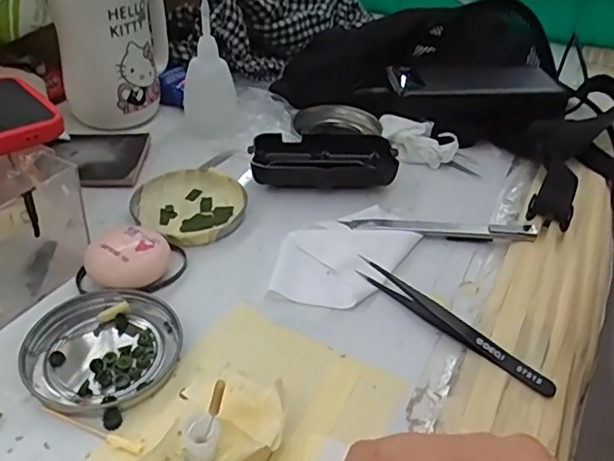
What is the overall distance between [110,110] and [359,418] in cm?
33.6

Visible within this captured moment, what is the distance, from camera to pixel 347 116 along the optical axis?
0.524 meters

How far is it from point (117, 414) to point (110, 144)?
24.9 cm

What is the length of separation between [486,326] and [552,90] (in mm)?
265

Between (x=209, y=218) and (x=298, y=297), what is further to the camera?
(x=209, y=218)

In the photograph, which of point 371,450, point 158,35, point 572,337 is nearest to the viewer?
point 371,450

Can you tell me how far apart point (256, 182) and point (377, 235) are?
0.336 ft

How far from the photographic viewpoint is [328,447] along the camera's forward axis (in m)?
0.270

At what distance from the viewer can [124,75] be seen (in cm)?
46.3

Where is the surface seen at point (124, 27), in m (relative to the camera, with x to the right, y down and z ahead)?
(-0.141, -0.157, 0.443)

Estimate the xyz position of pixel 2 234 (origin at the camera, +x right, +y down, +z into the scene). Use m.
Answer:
(-0.156, 0.002, 0.294)

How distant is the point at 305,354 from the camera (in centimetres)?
31.3

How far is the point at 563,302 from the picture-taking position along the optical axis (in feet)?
1.133

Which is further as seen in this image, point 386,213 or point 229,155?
point 229,155

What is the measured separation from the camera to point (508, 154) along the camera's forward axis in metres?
0.502

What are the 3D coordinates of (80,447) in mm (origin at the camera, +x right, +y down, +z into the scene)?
(-105, 100, 264)

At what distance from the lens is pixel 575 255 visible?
38.2cm

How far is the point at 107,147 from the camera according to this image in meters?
0.452

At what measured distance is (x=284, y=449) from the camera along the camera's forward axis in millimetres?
269

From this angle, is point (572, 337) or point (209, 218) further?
point (209, 218)

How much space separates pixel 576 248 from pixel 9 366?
1.167ft

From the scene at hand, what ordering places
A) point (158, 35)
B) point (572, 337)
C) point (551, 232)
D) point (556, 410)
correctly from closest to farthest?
1. point (556, 410)
2. point (572, 337)
3. point (551, 232)
4. point (158, 35)

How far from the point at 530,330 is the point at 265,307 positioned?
155mm
